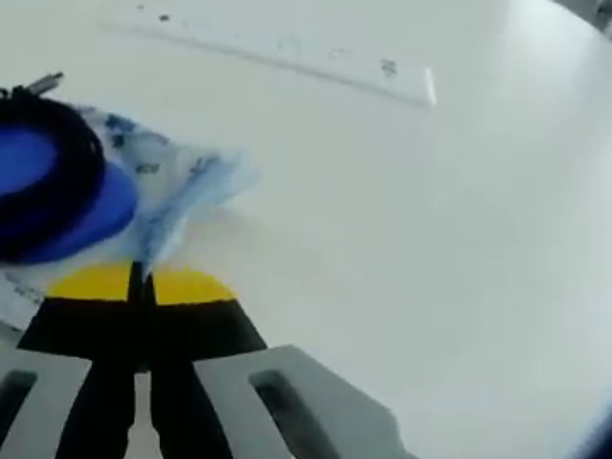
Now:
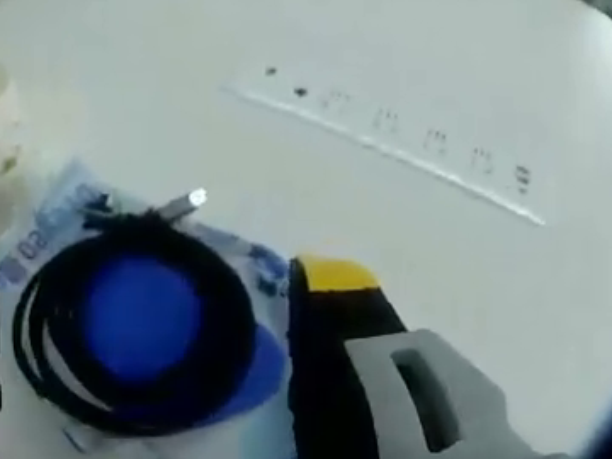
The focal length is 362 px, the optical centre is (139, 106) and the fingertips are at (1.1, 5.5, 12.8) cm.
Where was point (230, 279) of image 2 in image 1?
[84, 130]
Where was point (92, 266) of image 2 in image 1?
out of view
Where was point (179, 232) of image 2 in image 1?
[43, 99]
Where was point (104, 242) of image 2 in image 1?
out of view
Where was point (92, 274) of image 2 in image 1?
out of view
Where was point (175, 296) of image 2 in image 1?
[38, 148]
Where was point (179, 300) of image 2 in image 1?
[39, 149]
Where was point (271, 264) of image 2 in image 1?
[124, 127]
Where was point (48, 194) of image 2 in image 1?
out of view
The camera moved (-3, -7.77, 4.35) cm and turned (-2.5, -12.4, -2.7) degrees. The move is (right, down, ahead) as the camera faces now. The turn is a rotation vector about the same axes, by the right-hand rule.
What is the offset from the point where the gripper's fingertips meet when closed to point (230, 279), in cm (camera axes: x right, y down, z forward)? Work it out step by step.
Match in image 1: (84, 130)
Lens distortion: too large to triangulate
Depth ≈ 14.6 cm
Right of the camera ≈ 4.1 cm
Down from the camera ≈ 7.8 cm
From the fingertips = (right, down, depth) − fingertips = (4.1, 7.8, 14.6) − (1.1, 5.5, 12.8) = (3.0, 2.3, 1.8) cm
Between the fingers? no
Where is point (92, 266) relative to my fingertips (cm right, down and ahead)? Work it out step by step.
Match in image 1: out of view, so can't triangulate
Depth ≈ 17.1 cm
Right of the camera ≈ -2.4 cm
Down from the camera ≈ 8.2 cm
From the fingertips = (right, down, depth) − fingertips = (-2.4, 8.2, 17.1) − (1.1, 5.5, 12.8) = (-3.5, 2.7, 4.3) cm
Between the fingers? no
